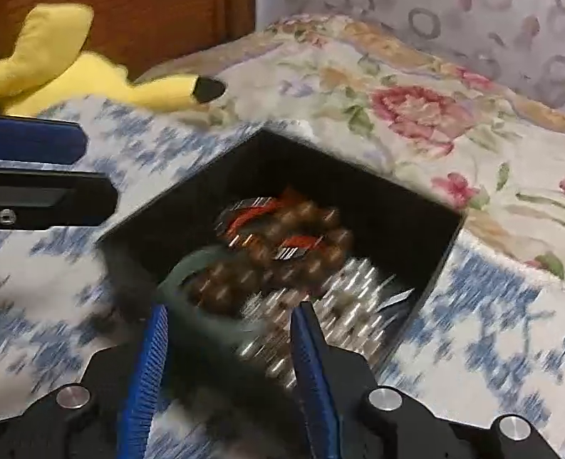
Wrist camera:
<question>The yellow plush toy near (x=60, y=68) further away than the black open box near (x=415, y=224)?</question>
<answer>yep</answer>
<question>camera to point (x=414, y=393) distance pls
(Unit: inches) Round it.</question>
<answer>8 inches</answer>
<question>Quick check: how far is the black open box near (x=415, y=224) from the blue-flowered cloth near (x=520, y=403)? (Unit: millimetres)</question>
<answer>112 millimetres</answer>
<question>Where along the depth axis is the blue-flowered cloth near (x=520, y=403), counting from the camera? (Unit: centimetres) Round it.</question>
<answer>19 centimetres</answer>
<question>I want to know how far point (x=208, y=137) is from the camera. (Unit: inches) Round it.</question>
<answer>14 inches</answer>
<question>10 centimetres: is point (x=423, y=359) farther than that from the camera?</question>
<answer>yep</answer>
